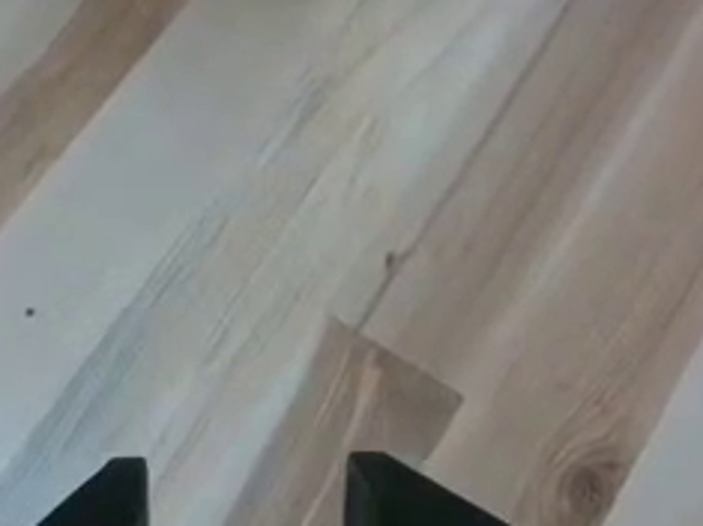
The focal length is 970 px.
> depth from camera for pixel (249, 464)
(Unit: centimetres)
~25 cm
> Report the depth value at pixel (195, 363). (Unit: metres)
~0.25 m
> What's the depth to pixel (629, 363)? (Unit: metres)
~0.27 m
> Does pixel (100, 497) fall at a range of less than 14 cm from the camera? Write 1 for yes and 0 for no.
1
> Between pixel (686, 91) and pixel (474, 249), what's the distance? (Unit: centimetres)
~9 cm
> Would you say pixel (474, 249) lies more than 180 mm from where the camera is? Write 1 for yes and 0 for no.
1
